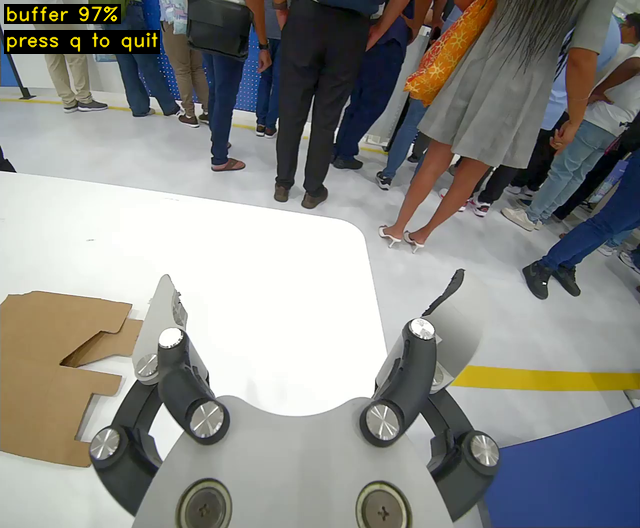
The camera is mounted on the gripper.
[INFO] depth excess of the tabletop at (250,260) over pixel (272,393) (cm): 12.0
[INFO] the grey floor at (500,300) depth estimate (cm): 139.1
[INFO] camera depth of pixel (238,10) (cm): 111.2
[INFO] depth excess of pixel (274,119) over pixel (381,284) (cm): 97.0
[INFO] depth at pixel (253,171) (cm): 188.6
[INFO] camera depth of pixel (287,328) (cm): 29.7
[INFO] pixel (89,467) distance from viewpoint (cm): 18.2
